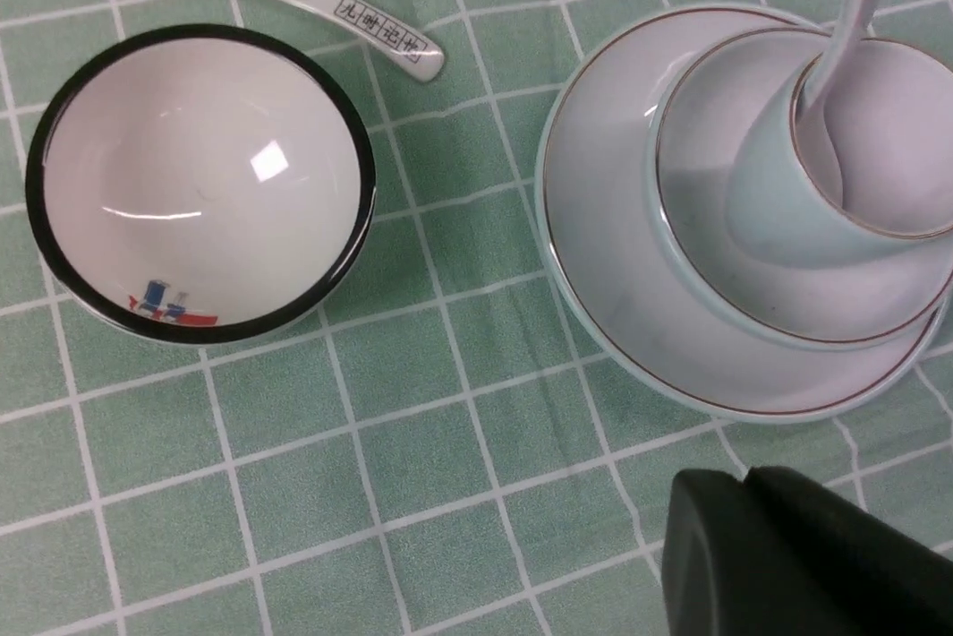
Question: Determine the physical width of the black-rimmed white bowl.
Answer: 11.3 cm

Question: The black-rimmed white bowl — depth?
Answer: 29.9 cm

